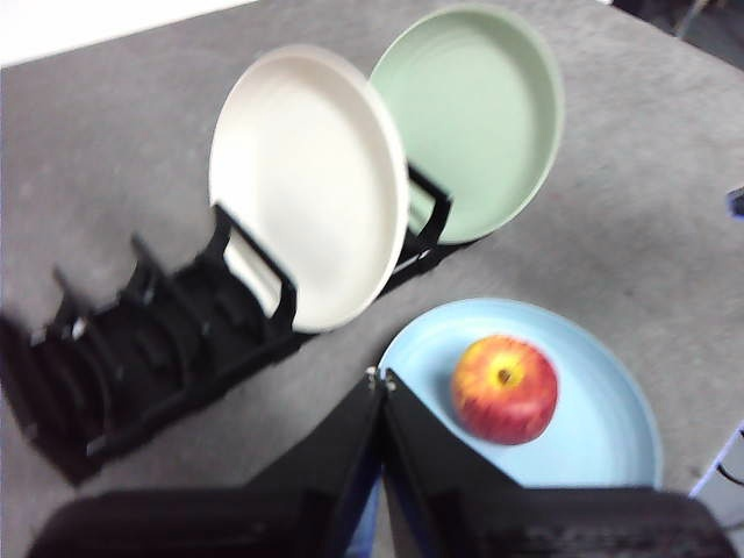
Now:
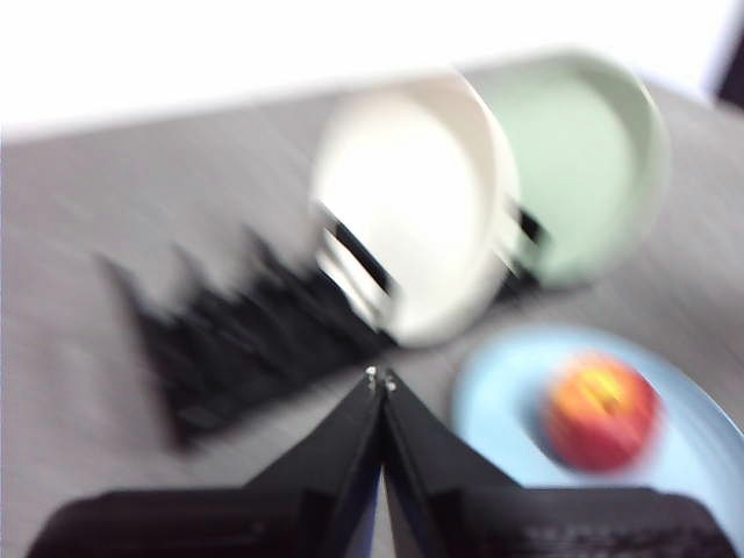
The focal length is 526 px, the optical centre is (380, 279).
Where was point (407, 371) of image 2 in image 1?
[320, 358]
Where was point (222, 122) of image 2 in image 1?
[80, 71]
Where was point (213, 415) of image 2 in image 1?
[117, 451]
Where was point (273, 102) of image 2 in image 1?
[139, 38]
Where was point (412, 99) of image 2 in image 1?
[286, 67]
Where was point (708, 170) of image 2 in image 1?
[608, 82]
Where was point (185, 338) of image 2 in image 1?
[73, 365]
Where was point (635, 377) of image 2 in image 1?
[534, 352]
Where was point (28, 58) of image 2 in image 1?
out of view
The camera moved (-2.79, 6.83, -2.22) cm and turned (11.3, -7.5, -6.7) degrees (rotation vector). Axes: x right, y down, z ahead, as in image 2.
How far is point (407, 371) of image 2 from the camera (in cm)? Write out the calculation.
Match in image 1: (320, 358)
Lens distortion: small
Without the rotation = (320, 358) rotated by (-11.3, 7.5, 6.7) degrees = (373, 464)
Disparity in y = 464 - 371 = 93 px
Pixels from centre = 464 - 279 = 185 px
Depth = (focal length * move down - pixels from centre * move ahead) / disparity = (526 * 6.83 - 185 * (-2.22)) / 93 = (3592.58 - (-410.7)) / 93 = 4003.28 / 93 = 43.0 cm
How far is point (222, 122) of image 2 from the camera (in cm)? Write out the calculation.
Match in image 1: (80, 71)
Lens distortion: small
Without the rotation = (80, 71) rotated by (-11.3, 7.5, 6.7) degrees = (197, 166)
Disparity in y = 166 - 122 = 44 px
Pixels from centre = 166 - 279 = -113 px
Depth = (focal length * move down - pixels from centre * move ahead) / disparity = (526 * 6.83 - (-113) * (-2.22)) / 44 = (3592.58 - 250.86) / 44 = 3341.72 / 44 = 75.9 cm
